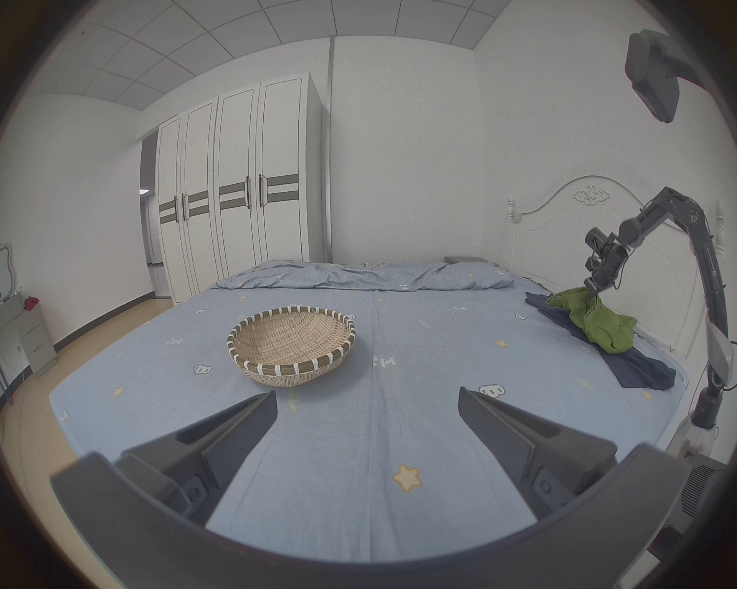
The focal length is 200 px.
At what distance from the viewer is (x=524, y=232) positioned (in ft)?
3.720

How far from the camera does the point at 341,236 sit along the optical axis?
6.139 feet

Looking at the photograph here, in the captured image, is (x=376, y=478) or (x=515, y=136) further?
(x=515, y=136)

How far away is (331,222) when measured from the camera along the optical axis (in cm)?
182.7

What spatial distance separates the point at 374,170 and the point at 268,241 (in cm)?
114.3

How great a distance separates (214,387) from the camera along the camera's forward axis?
1.022ft

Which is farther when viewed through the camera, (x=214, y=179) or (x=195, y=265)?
(x=195, y=265)

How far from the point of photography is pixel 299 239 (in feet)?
4.533

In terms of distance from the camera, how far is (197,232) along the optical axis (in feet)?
4.309

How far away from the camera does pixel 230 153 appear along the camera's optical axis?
112.7 cm

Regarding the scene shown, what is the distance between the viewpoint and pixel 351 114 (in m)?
1.474

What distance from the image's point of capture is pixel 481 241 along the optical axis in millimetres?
1865

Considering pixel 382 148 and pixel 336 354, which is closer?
pixel 336 354

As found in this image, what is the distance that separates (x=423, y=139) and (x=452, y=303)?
1.736 metres

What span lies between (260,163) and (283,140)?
0.243 m

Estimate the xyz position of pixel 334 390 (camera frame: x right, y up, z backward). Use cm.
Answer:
(-6.3, -17.5, -34.0)

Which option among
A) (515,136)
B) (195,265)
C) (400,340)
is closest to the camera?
(400,340)

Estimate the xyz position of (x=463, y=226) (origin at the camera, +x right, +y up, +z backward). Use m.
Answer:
(0.963, 0.695, -1.835)

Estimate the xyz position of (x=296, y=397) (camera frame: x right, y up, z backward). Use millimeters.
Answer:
(-128, -182, -316)

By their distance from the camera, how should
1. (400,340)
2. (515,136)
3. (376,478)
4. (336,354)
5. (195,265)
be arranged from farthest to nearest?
(195,265) → (515,136) → (400,340) → (336,354) → (376,478)

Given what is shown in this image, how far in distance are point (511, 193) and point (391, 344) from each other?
5.293 feet

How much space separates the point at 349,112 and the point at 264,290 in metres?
1.819

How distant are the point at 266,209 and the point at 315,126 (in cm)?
81.8
